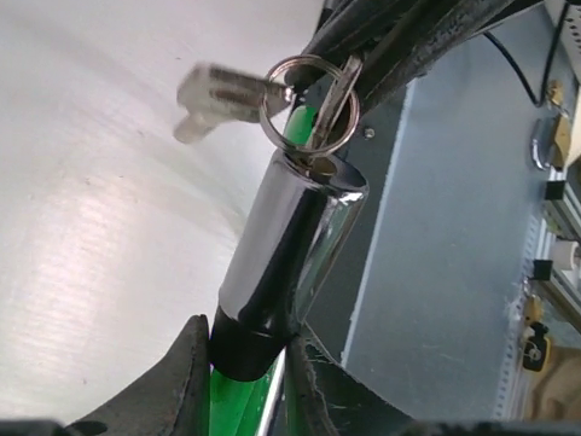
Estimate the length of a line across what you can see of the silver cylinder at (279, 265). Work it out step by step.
Physical span ≈ 2.0 cm
Endpoints: (238, 246), (320, 284)
Apparent span = √((320 − 238)² + (284 − 246)²) = 90 px
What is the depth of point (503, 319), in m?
0.65
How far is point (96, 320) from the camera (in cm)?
27.1
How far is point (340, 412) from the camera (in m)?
0.08
